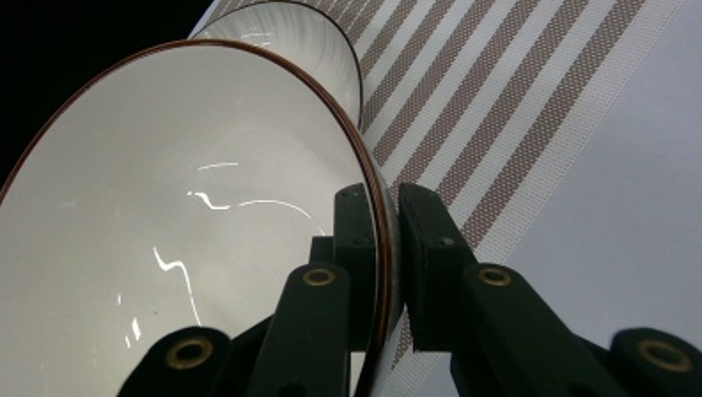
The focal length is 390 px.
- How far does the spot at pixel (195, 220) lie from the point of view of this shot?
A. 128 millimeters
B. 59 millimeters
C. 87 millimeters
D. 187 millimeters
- D
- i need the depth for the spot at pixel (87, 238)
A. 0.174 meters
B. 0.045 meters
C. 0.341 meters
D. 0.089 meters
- A
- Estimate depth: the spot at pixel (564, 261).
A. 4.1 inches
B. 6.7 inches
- B
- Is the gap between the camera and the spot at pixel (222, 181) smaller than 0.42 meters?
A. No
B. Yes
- B
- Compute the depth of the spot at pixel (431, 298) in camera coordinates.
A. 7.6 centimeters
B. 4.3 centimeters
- A
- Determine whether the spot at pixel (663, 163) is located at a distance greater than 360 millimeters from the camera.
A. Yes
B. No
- B
